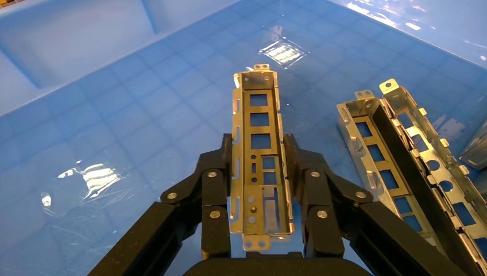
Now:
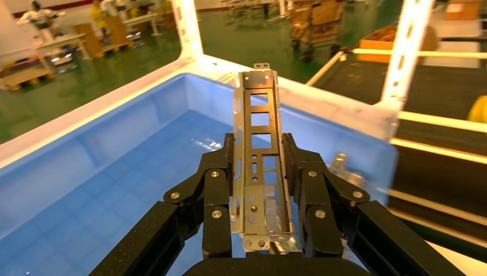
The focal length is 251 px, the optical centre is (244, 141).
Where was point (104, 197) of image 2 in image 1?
[164, 82]
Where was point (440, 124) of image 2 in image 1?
out of view
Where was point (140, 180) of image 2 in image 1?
[210, 69]
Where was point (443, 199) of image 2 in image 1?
out of view
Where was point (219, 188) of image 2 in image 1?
on the gripper
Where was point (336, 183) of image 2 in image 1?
on the gripper
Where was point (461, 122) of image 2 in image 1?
out of view
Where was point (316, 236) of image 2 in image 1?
on the gripper
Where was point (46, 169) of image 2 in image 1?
[98, 32]
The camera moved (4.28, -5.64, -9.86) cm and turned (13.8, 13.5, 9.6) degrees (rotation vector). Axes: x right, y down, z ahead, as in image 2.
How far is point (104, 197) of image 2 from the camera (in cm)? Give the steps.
In image 1: (164, 82)
Lens distortion: small
With the camera's turn undone = (164, 82) rotated by (-13.8, -13.5, -9.6) degrees = (90, 161)
Shift in y = 161 - 197 = -36 px
Pixels from centre = 161 - 141 = 20 px
Depth = (focal length · move down - pixels from centre · move ahead) / shift = (251 · (-5.64) - 20 · (-9.86)) / (-36) = (-1415.64 - (-197.2)) / (-36) = -1218.44 / (-36) = 33.8 cm
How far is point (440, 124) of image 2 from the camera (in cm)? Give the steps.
In image 1: out of view, so can't triangulate
Depth ≈ 85.5 cm
